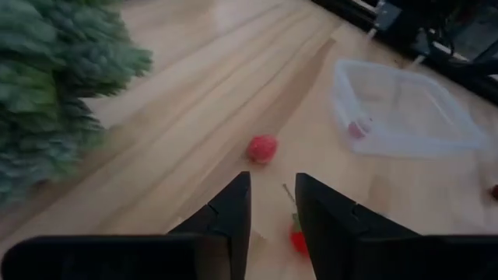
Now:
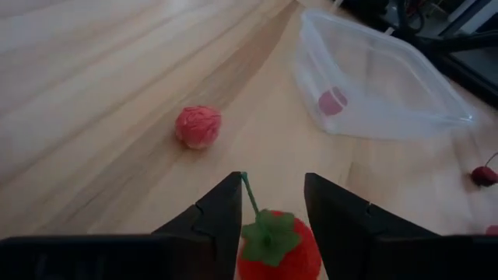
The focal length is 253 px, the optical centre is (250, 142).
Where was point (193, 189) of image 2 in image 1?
[260, 189]
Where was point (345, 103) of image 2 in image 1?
[367, 132]
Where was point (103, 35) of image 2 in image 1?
[197, 85]
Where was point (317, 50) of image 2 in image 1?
[347, 91]
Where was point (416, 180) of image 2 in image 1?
[433, 192]
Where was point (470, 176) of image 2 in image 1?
[490, 192]
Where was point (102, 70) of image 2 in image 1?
[199, 110]
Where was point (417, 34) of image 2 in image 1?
[449, 60]
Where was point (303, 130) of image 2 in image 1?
[336, 150]
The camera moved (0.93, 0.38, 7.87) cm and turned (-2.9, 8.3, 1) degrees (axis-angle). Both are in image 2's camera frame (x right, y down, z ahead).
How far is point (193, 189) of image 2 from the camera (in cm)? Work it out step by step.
In image 1: (260, 189)
Lens distortion: small
With the camera's turn undone = (260, 189) rotated by (2.9, -8.3, -1) degrees = (224, 176)
Shift in x = 224 - 193 = 31 px
Pixels from centre = 224 - 250 = -26 px
Depth = (focal length * move right - pixels from centre * move ahead) / shift = (253 * 0.93 - (-26) * 7.87) / 31 = (235.29 - (-204.62)) / 31 = 439.91 / 31 = 14.2 cm
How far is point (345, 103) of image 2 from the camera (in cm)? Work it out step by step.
In image 1: (367, 132)
Lens distortion: small
With the camera's turn undone = (367, 132) rotated by (2.9, -8.3, -1) degrees = (325, 118)
Shift in x = 325 - 345 = -20 px
Pixels from centre = 325 - 250 = 75 px
Depth = (focal length * move right - pixels from centre * move ahead) / shift = (253 * 0.93 - 75 * 7.87) / (-20) = (235.29 - 590.25) / (-20) = -354.96 / (-20) = 17.7 cm
